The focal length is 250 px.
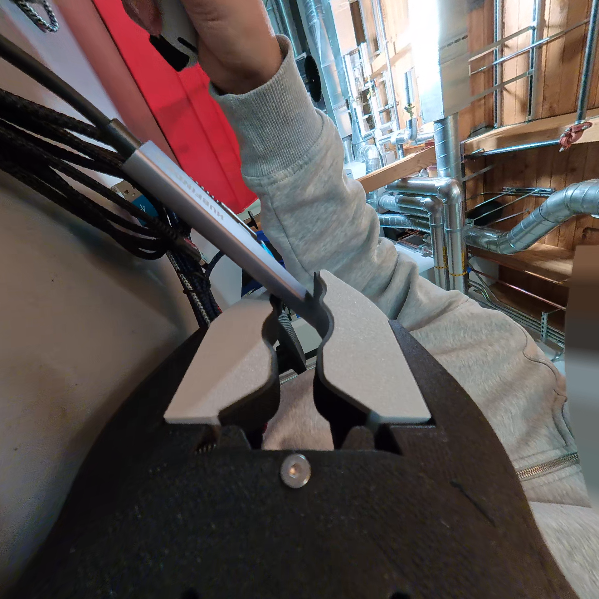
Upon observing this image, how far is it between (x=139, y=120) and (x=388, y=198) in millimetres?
4162

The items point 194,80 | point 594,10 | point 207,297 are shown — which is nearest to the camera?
point 207,297

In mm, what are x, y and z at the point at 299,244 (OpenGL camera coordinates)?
(1, 65, -298)

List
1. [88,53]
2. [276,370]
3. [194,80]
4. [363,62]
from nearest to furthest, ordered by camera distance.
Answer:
[276,370] → [88,53] → [194,80] → [363,62]

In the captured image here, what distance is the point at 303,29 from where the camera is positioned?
442.8cm

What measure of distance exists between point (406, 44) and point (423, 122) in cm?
143.1

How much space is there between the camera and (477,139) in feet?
8.289

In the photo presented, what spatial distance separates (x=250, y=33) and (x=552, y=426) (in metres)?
0.415

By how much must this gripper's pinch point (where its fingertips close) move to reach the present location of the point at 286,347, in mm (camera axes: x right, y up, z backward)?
(-22, -99, -330)

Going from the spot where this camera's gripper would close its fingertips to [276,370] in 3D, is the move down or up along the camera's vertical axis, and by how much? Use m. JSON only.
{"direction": "down", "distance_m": 0.031}

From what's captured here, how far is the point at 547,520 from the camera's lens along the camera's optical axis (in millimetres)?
196

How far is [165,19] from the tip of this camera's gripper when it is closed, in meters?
0.199

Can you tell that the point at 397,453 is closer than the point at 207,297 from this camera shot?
Yes

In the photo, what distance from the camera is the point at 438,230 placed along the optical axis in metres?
2.737

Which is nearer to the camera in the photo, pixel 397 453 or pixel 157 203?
pixel 397 453

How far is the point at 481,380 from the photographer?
0.280 metres

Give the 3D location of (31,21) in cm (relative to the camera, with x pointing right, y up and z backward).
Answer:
(-15.9, 16.5, -14.9)

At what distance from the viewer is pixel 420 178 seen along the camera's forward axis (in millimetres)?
2747

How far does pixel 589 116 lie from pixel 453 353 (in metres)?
2.620

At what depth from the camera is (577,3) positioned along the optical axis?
179.1 centimetres

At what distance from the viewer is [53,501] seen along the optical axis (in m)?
0.065

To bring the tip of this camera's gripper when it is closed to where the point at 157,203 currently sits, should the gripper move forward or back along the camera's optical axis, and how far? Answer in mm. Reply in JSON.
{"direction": "back", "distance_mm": 22}

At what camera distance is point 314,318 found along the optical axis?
0.383 feet

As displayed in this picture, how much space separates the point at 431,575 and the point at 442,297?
383 mm

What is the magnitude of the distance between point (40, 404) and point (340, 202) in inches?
10.99

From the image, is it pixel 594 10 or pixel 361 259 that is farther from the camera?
pixel 594 10

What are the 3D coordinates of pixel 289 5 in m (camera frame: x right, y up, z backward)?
(-0.175, 5.244, -4.477)
